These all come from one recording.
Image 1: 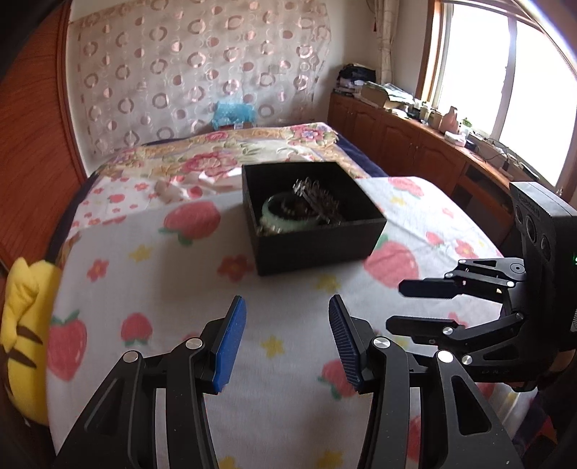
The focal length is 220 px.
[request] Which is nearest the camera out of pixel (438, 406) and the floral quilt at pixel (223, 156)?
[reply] Pixel (438, 406)
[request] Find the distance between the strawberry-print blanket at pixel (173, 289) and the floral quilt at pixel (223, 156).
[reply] 0.971 m
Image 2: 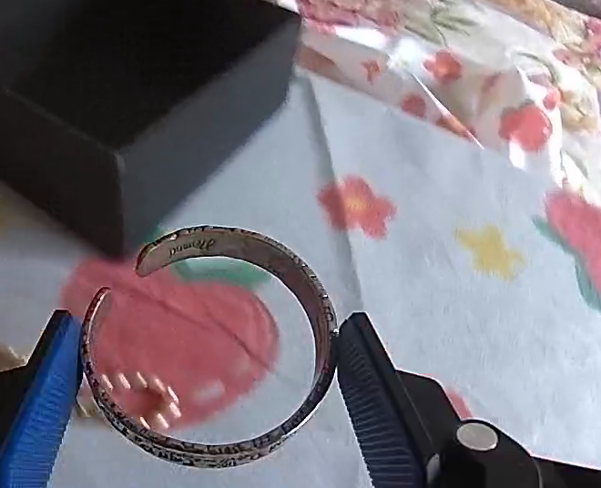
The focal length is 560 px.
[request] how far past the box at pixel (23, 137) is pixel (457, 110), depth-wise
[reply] 0.612 m
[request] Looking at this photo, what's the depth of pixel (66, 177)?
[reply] 0.182 m
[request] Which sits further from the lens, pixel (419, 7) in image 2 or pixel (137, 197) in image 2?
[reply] Pixel (419, 7) in image 2
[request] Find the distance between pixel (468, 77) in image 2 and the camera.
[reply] 0.839 m
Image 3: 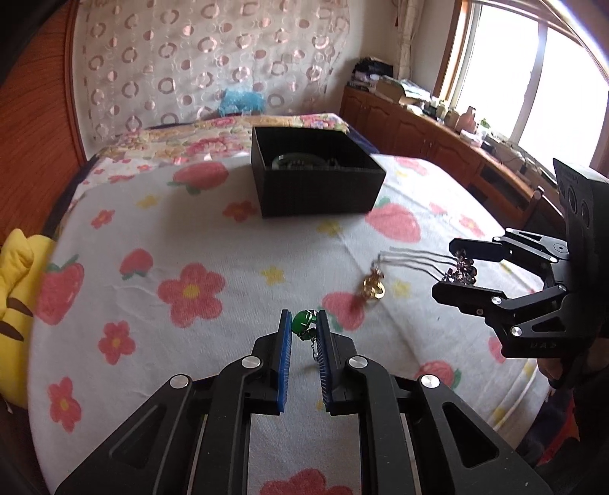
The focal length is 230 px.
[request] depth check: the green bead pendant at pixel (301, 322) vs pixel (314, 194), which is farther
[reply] Pixel (314, 194)
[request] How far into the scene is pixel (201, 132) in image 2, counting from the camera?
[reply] 0.204 m
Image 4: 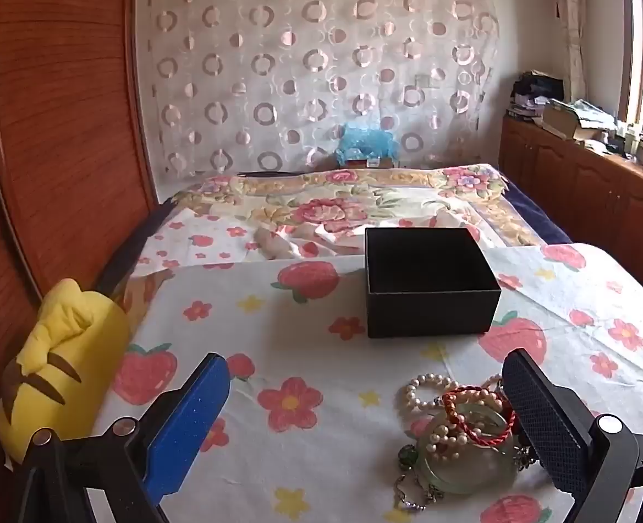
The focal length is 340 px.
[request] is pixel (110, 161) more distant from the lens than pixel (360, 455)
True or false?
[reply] True
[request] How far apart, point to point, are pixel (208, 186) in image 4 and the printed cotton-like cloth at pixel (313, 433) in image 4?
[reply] 1.329 m
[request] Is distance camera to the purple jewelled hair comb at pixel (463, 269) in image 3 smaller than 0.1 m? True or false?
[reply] False
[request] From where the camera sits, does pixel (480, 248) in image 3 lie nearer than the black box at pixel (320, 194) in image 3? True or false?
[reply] True
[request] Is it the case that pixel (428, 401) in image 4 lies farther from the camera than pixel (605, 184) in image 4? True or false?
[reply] False
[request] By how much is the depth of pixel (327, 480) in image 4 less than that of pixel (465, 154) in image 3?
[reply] 0.819 m
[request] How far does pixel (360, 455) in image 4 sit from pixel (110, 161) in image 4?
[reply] 1.132 m
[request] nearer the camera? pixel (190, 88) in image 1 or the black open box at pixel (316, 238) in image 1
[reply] The black open box at pixel (316, 238) in image 1
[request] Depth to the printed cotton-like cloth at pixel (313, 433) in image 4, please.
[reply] 0.242 m
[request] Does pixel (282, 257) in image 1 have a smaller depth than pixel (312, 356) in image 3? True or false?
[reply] False
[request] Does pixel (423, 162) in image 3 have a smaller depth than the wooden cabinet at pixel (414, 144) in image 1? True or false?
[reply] True
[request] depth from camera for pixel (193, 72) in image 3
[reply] 1.244 m
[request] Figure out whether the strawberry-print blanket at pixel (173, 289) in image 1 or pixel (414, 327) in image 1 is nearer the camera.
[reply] Pixel (414, 327) in image 1
